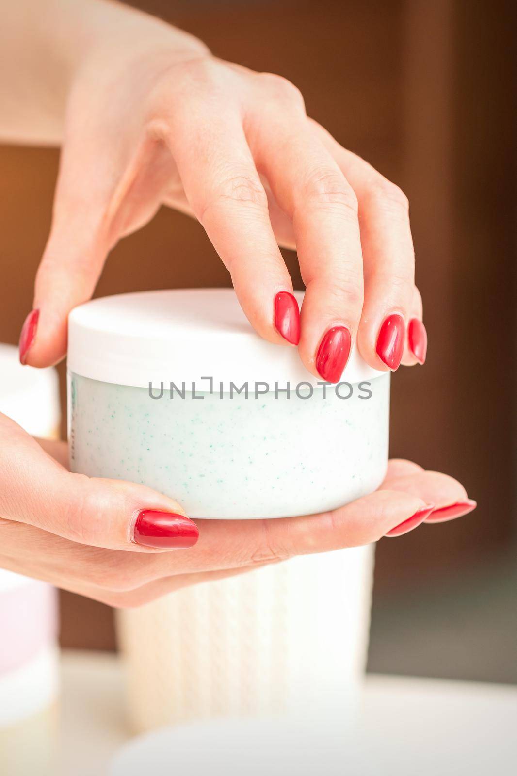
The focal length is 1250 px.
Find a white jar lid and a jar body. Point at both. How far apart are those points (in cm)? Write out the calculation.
White jar lid: at (182, 342), depth ≈ 33.6 cm
Jar body: at (236, 444), depth ≈ 33.8 cm
Difference in the image plane ≈ 3.1 cm
Depth difference = 33.8 - 33.6 = 0.2 cm
Distance = √(difference in the image plane² + depth difference²) = √(3.1² + 0.2²) = 3.1 cm
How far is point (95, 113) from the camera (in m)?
0.417
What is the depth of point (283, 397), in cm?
33.9
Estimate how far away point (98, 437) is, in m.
0.353
